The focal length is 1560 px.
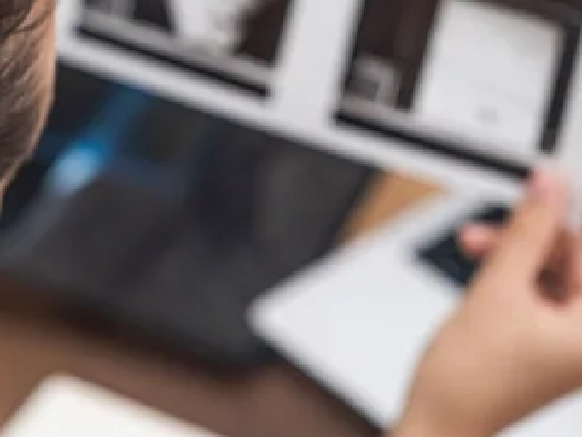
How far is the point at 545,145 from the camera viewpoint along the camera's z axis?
0.84 meters

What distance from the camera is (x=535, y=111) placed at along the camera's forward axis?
835mm

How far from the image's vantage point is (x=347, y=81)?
0.86m

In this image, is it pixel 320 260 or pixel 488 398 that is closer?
pixel 488 398

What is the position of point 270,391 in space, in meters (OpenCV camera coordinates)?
(-0.01, 0.10, 0.89)

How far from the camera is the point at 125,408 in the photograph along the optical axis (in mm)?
874

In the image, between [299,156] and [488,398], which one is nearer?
[488,398]

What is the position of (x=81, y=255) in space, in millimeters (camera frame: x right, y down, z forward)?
(-125, 22, 927)

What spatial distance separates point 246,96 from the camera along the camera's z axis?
34.6 inches

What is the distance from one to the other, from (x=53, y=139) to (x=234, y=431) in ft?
0.78

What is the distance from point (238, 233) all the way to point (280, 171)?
5 cm

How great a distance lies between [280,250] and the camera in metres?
0.95

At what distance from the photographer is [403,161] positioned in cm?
86

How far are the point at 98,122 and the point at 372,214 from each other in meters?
0.18

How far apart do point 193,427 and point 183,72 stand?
0.20 metres

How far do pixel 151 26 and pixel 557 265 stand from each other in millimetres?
261

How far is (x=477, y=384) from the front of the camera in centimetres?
79

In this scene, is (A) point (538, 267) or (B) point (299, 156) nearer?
(A) point (538, 267)

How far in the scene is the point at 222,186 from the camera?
976 millimetres

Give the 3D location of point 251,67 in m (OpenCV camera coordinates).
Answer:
(-0.02, -0.08, 0.87)

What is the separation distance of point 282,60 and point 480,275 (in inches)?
6.2
